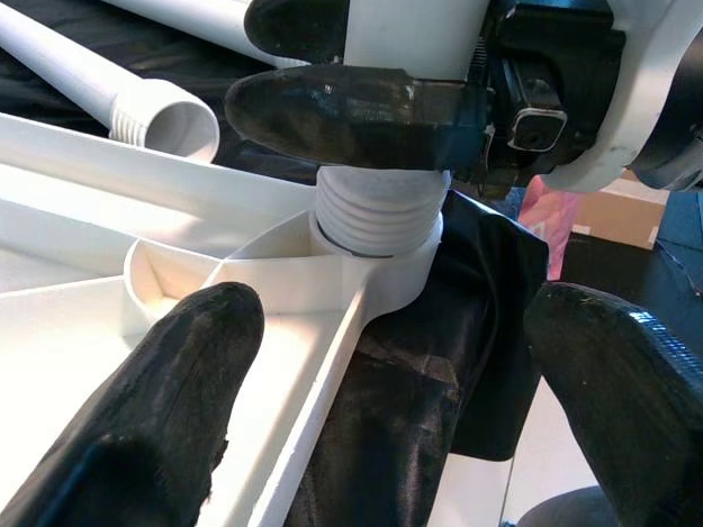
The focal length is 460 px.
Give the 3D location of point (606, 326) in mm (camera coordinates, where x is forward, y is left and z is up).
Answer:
(74, -43, -11)

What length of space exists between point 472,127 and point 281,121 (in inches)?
1.63

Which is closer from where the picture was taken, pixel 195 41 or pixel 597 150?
pixel 597 150

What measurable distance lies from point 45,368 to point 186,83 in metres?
0.202

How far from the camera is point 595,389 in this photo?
7.7cm

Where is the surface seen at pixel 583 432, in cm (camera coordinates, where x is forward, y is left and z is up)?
(8.0, -4.2, -3.0)

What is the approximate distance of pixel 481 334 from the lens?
19.4 centimetres

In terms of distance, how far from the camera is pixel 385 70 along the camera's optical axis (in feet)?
0.317

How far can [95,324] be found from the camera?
0.151 meters

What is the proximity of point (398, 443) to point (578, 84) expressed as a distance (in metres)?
0.121

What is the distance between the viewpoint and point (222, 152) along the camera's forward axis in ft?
0.811

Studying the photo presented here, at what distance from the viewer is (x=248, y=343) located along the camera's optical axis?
9.3 centimetres

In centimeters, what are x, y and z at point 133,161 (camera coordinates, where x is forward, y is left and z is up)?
(19.9, 9.6, 4.5)

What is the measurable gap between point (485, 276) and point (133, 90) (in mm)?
186

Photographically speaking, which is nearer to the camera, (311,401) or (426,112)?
(426,112)

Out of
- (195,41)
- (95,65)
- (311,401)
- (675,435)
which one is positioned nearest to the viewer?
(675,435)

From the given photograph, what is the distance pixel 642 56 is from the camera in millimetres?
91

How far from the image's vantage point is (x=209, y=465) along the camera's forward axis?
74mm

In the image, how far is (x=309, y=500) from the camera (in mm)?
140

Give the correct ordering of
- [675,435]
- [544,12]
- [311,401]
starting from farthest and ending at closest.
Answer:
[311,401], [544,12], [675,435]

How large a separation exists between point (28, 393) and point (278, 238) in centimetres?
9.2

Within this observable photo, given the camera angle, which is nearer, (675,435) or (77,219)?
(675,435)

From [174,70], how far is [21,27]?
8.7 cm
